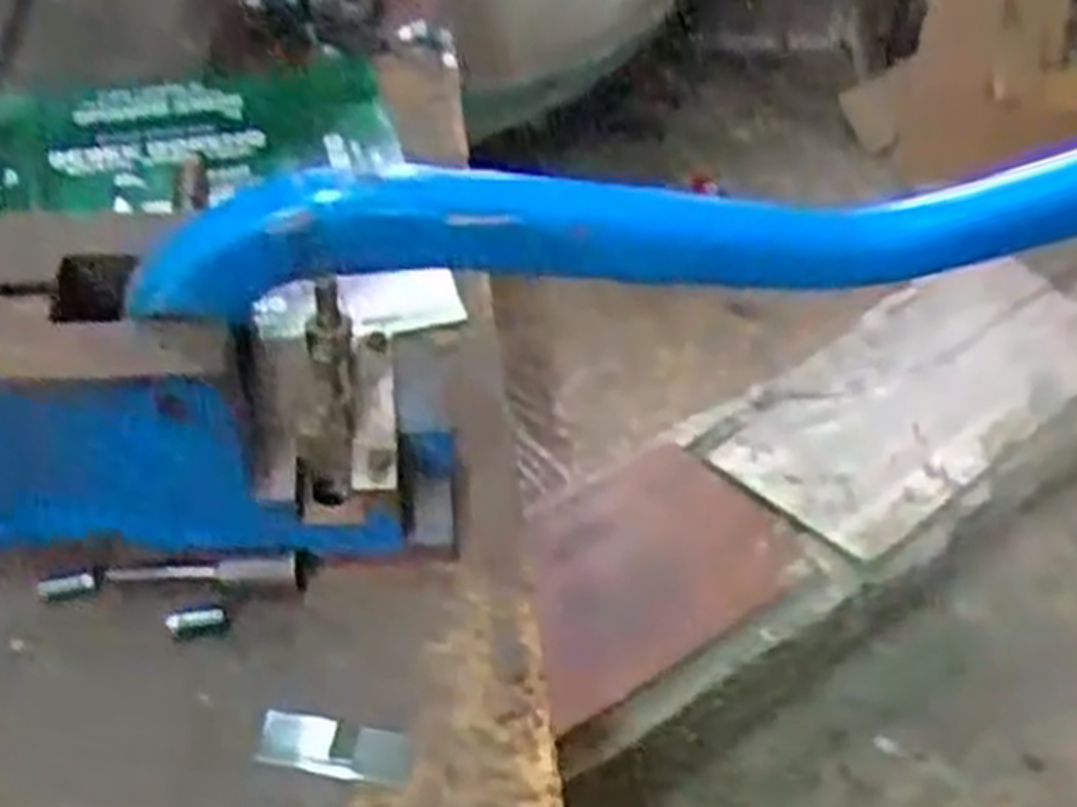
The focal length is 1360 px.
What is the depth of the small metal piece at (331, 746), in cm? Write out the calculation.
Opposite edges: (260, 733), (409, 765)
Real span ≈ 6.4 cm
Apparent span = √((409 − 260)² + (765 − 733)²) = 152 px
Distance = focal length × real span ÷ apparent span = 1360 × 6.4 ÷ 152 = 57.3 cm
